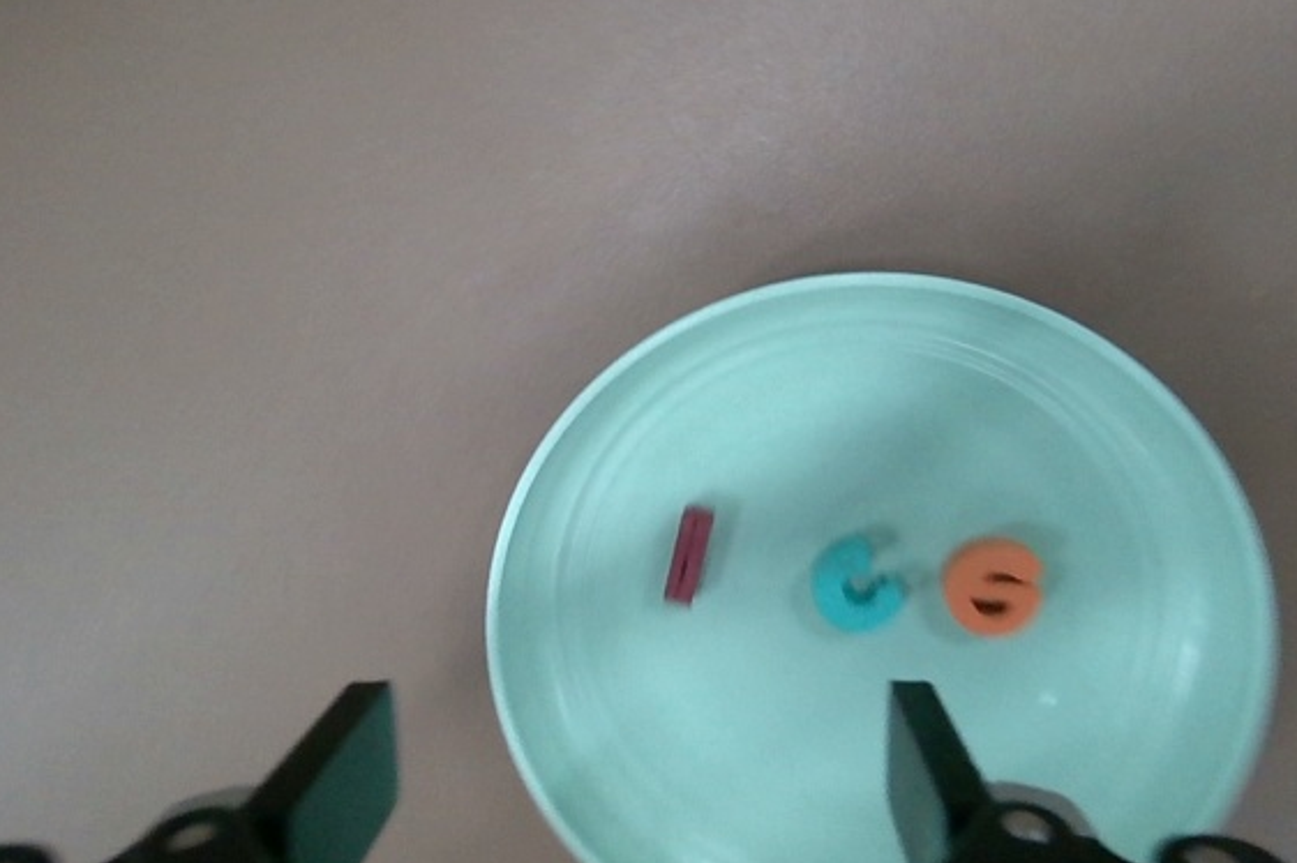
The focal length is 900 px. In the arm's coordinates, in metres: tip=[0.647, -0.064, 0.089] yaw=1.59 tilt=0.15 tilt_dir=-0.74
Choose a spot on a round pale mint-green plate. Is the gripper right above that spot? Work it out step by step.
Round pale mint-green plate: pixel (647, 453)
Going straight down, the gripper lands at: (691, 540)
Gap right in the picture: about -0.011 m
Gap up in the picture: about 0.025 m
Picture right, in the arm's axes = (cos(yaw), sin(yaw)) = (cos(1.59), sin(1.59)) = (-0.019, 1.000)
Picture up, in the arm's axes = (-sin(yaw), cos(yaw)) = (-1.000, -0.019)
Move = gap right * picture right + gap up * picture up = -0.011 * (-0.019, 1.000) + 0.025 * (-1.000, -0.019) = (-0.025, -0.011) m
New position = tip + move = (0.647, -0.064) + (-0.025, -0.011) = (0.622, -0.075) m
Length of the move = sqrt((-0.025)^2 + (-0.011)^2) = 0.027 m
Lined up (within 0.02 m)? 0.027 >= 0.02, so no
